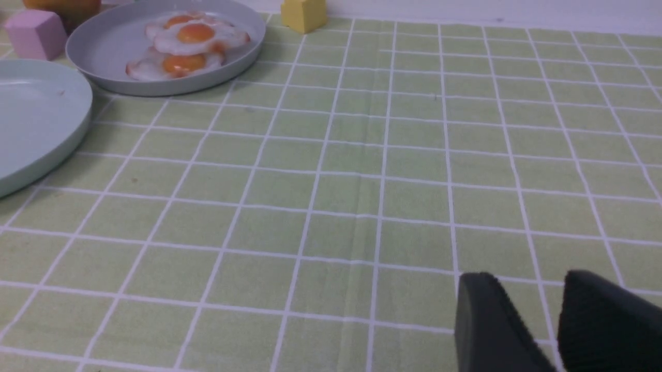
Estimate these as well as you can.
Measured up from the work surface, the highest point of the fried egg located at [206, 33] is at 2.3 centimetres.
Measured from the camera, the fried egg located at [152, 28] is 49.2 centimetres away.
